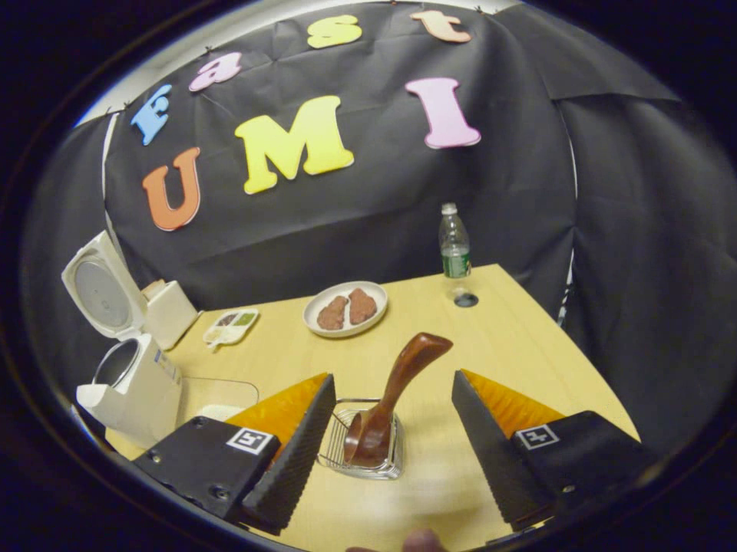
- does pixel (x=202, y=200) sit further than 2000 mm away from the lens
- no
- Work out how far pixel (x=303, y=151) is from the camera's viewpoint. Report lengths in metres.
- I'd say 0.638 m.
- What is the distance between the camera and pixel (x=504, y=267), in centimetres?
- About 76.6 cm.
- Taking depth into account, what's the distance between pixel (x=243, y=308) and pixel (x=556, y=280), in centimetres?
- Around 113.2 cm.
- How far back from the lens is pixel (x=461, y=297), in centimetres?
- It's roughly 51.7 cm from the lens.
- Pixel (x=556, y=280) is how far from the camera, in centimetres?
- Approximately 75.6 cm.
